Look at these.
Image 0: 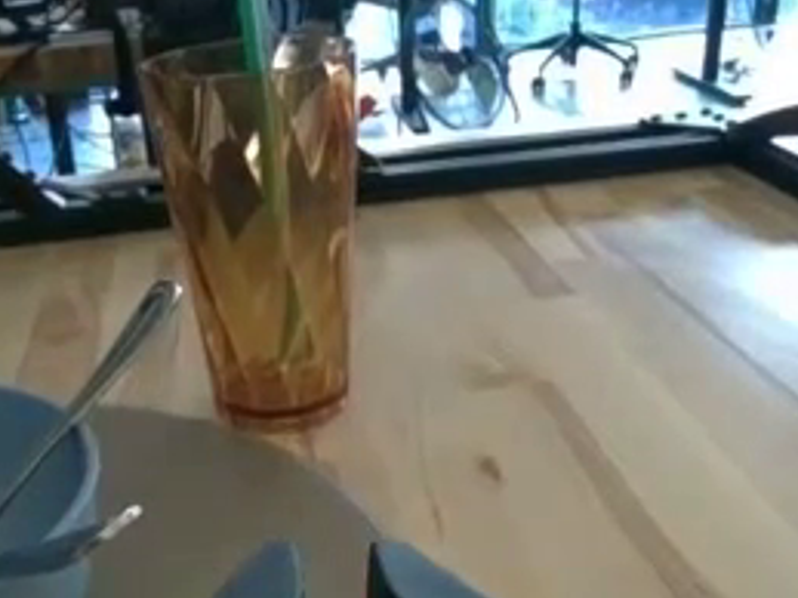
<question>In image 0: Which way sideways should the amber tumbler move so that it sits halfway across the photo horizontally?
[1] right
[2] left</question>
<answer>[1]</answer>
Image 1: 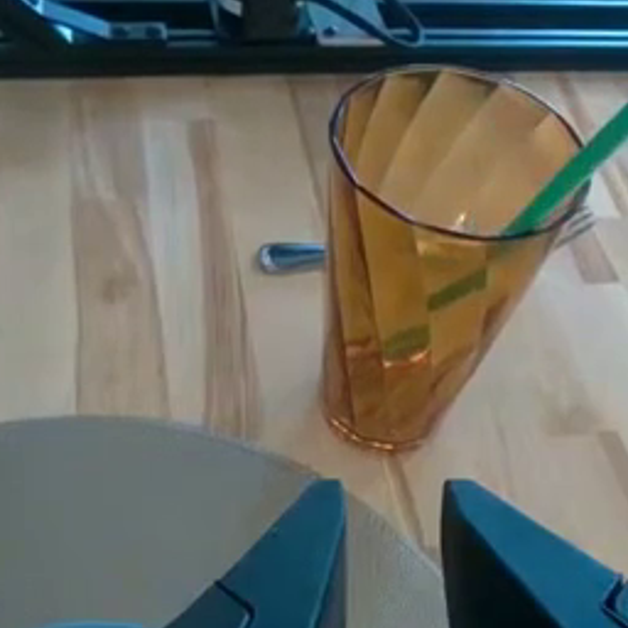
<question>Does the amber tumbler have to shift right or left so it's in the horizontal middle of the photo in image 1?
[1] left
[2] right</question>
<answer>[1]</answer>
